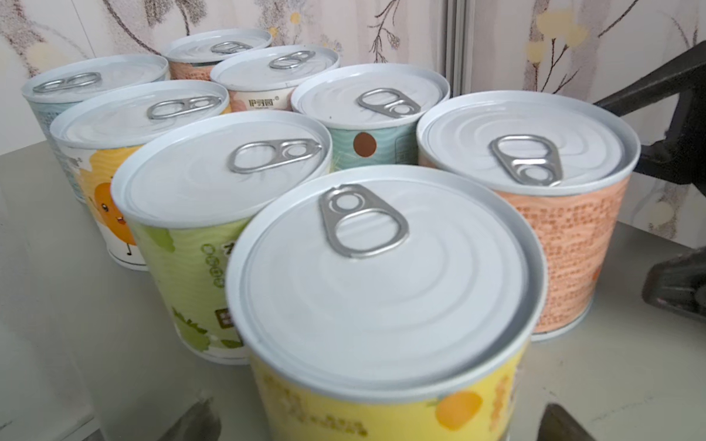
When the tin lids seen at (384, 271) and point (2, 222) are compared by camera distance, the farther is point (2, 222).
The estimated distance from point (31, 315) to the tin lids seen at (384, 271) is 535 millimeters.
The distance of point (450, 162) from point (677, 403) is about 98 millimeters.
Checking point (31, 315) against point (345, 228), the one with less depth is point (345, 228).
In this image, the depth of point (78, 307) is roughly 182 millimeters.
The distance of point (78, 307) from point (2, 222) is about 339 millimeters.
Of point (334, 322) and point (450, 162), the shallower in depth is point (334, 322).
